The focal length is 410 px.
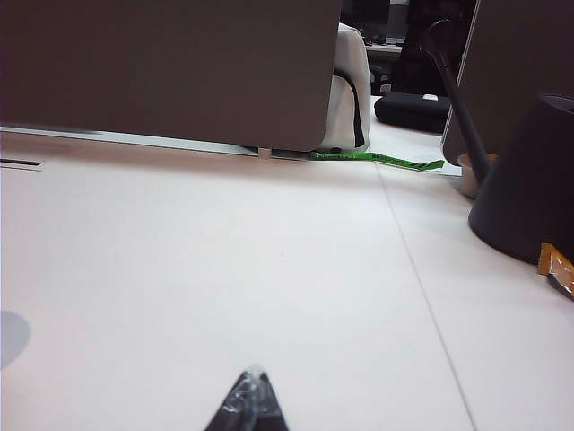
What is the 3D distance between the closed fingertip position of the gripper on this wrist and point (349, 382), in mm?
225

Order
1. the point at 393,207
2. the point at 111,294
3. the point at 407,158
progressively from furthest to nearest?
the point at 407,158, the point at 393,207, the point at 111,294

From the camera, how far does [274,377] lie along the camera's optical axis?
11.63 inches

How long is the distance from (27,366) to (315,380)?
0.663 feet

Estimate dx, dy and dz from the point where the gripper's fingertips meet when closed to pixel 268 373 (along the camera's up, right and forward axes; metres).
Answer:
(-0.079, -0.008, 0.202)

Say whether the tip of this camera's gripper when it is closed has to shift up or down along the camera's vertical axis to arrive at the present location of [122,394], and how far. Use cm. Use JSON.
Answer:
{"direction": "down", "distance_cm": 8.2}

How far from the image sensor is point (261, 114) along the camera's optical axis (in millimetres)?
678

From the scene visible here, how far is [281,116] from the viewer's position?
0.677 meters

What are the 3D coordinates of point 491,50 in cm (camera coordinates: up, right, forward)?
(24.6, 29.9, 61.6)

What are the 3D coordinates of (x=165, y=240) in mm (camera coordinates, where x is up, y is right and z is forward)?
(-28, -139, 449)

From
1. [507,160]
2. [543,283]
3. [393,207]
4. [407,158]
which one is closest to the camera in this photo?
[543,283]

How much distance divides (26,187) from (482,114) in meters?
0.674

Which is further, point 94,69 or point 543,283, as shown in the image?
point 94,69

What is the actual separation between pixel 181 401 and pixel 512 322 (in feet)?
0.970

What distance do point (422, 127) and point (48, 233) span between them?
834 millimetres

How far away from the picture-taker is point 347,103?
0.734 metres

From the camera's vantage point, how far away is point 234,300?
36.8cm

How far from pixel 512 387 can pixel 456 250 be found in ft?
0.653

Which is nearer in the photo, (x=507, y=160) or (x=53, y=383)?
(x=53, y=383)

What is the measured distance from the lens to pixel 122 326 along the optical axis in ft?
1.073

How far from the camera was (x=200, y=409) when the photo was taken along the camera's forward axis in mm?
267

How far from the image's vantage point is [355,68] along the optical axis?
2.368 feet

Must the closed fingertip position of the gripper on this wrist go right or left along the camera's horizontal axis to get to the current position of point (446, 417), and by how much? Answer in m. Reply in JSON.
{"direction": "right", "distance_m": 0.114}

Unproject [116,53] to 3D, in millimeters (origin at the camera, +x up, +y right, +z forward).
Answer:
(253, -276, 644)

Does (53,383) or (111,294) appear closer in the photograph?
(53,383)

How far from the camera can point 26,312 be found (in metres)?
0.332

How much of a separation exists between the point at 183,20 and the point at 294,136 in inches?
9.61
